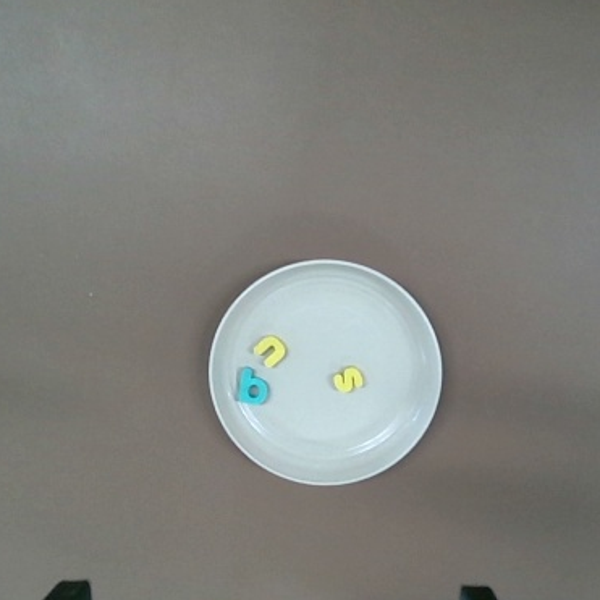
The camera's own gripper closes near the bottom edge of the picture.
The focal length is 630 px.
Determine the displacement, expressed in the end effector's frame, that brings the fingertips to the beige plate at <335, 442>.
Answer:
2.6 cm right; 5.1 cm down; 40.1 cm forward
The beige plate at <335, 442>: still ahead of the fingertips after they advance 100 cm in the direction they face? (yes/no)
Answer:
No
